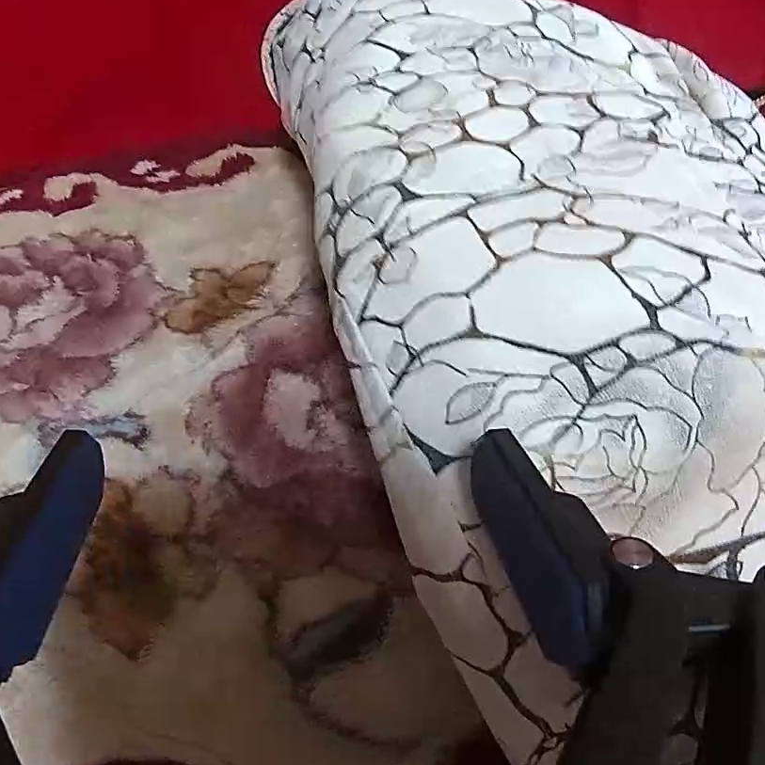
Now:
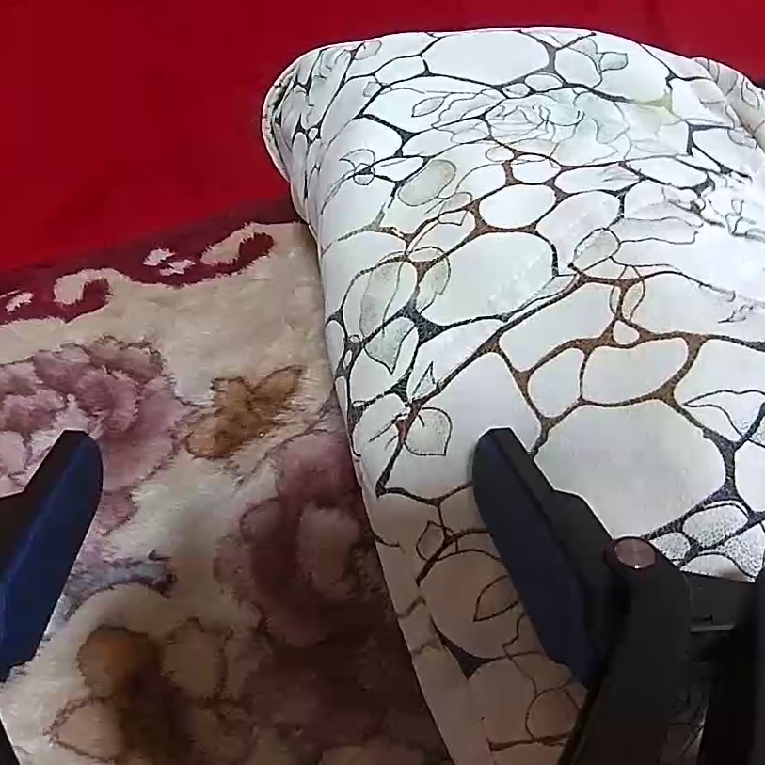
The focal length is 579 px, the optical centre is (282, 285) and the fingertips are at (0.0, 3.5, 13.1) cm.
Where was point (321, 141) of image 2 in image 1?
[325, 60]
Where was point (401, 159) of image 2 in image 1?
[399, 74]
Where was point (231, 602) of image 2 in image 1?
[200, 452]
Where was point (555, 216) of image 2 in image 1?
[526, 141]
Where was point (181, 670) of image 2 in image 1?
[150, 510]
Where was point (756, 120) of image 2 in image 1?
[703, 91]
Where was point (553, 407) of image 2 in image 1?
[507, 251]
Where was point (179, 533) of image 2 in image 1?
[154, 395]
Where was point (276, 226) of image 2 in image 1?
[257, 149]
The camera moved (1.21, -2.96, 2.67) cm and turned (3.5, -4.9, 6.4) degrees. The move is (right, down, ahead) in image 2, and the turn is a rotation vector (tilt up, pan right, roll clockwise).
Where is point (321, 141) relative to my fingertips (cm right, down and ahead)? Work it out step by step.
Match in image 1: (325, 60)
Lens distortion: too large to triangulate
Depth ≈ 21.6 cm
Right of the camera = (x - centre x) * depth / focal length = (321 - 282) * 21.6 / 579 = 1.5 cm
Down from the camera = (y - centre y) * depth / focal length = (141 - 285) * 21.6 / 579 = -5.4 cm
From the fingertips = (right, down, depth) - fingertips = (1.5, -5.4, 21.6) - (0.0, 3.5, 13.1) = (1.5, -8.9, 8.5) cm
If I closed now, would that point be between the fingertips? no
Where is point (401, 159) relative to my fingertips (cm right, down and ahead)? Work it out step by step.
Match in image 1: (399, 74)
Lens distortion: too large to triangulate
Depth ≈ 17.7 cm
Right of the camera ≈ 3.7 cm
Down from the camera ≈ -4.0 cm
From the fingertips = (right, down, depth) - fingertips = (3.7, -4.0, 17.7) - (0.0, 3.5, 13.1) = (3.7, -7.5, 4.6) cm
If I closed now, would that point be between the fingertips? no
